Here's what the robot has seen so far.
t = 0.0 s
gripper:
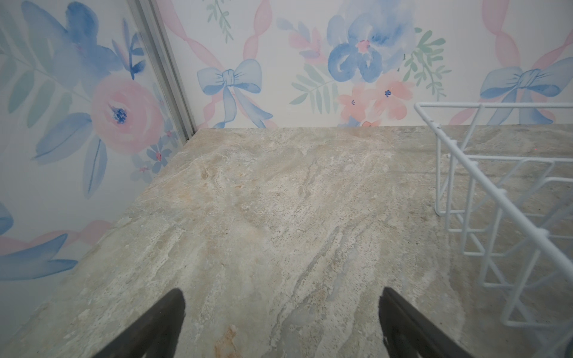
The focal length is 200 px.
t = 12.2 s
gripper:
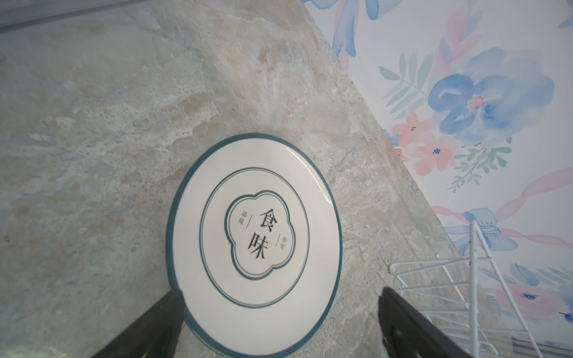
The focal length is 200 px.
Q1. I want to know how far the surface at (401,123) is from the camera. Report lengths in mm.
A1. 409 mm

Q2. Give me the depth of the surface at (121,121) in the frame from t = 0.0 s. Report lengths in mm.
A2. 341 mm

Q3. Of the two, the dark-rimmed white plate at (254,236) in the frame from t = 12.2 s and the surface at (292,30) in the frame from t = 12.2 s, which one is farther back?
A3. the surface at (292,30) in the frame from t = 12.2 s

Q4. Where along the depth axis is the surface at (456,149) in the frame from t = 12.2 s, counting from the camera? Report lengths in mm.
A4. 393 mm

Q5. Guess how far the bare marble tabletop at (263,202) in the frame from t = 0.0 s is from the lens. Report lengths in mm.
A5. 280 mm

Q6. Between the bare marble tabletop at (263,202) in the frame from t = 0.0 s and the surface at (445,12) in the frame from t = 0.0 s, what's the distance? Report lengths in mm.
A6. 418 mm

